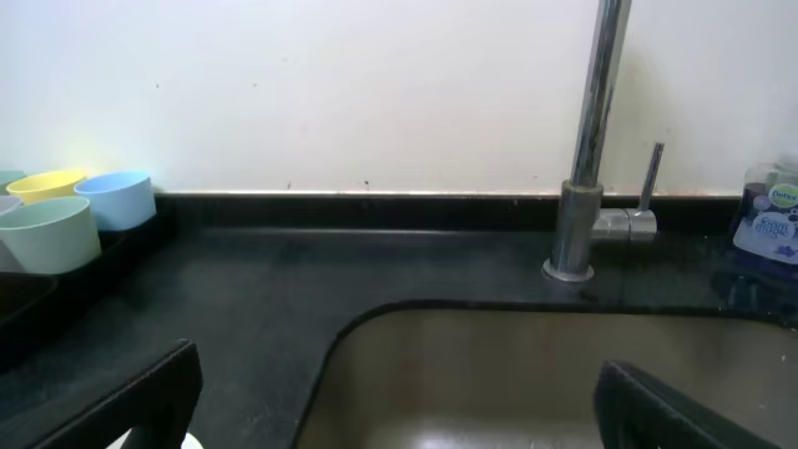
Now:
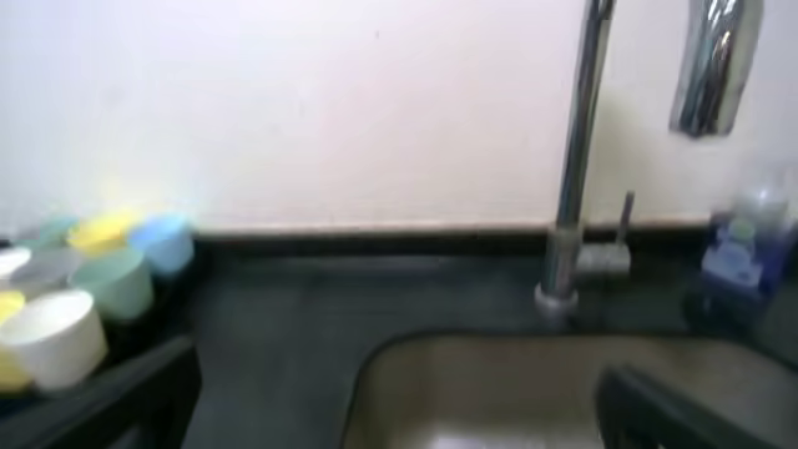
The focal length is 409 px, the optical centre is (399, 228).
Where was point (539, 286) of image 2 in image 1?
[548, 259]
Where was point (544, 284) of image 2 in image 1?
[554, 253]
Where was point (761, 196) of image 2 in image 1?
out of view
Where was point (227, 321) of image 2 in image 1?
[182, 285]
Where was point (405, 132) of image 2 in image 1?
[401, 83]
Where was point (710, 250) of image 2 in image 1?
[743, 224]
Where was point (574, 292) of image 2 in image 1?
[588, 264]
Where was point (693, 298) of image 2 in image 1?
[727, 277]
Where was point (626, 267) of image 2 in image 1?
[651, 235]
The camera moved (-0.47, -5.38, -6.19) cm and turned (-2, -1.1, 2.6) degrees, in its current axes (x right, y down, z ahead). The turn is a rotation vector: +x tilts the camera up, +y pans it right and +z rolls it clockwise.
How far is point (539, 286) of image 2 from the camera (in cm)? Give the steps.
In image 1: (548, 259)
Lens distortion: small
Corrected for the turn = (548, 259) rotated by (2, 1.1, -2.6) degrees = (558, 238)
Shift in y = 238 - 286 = -48 px
Pixels from centre = 238 - 228 = 10 px
Depth = (focal length × move down - pixels from centre × move ahead) / shift = (409 × (-5.38) - 10 × (-6.19)) / (-48) = (-2200.42 - (-61.9)) / (-48) = -2138.52 / (-48) = 44.6 cm
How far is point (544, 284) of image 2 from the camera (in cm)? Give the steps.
In image 1: (554, 253)
Lens distortion: small
Corrected for the turn = (554, 253) rotated by (2, 1.1, -2.6) degrees = (564, 232)
Shift in y = 232 - 284 = -52 px
Pixels from centre = 232 - 228 = 4 px
Depth = (focal length × move down - pixels from centre × move ahead) / shift = (409 × (-5.38) - 4 × (-6.19)) / (-52) = (-2200.42 - (-24.76)) / (-52) = -2175.66 / (-52) = 41.8 cm
